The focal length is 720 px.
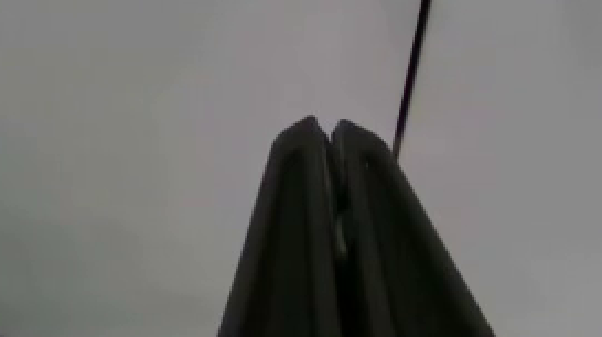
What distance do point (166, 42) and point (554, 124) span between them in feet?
0.565

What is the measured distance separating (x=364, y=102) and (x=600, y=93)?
0.099 meters

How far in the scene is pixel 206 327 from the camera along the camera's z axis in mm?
566

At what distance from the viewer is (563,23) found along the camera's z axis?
27.2 cm

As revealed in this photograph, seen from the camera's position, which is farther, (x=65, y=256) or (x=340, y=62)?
(x=65, y=256)

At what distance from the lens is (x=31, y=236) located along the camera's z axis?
0.475 meters

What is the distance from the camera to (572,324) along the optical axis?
47.3 cm

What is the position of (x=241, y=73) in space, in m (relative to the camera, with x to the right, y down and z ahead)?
(-0.027, -0.043, 0.320)

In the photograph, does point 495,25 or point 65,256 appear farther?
point 65,256

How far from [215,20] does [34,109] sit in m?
0.121

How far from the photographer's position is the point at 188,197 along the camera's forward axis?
1.353 feet

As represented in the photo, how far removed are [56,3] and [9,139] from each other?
116 mm

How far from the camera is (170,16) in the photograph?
296 millimetres

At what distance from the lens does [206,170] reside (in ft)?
1.269

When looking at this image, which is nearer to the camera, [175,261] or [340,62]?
[340,62]

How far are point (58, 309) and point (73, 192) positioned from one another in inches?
7.49

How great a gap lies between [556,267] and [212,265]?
0.704ft

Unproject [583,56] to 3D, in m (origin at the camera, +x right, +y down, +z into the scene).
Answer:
(0.109, -0.044, 0.282)

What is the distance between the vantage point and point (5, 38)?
316 mm

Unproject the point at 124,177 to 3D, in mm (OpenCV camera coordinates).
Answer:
(-100, 5, 401)

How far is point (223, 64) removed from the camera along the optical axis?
12.48 inches
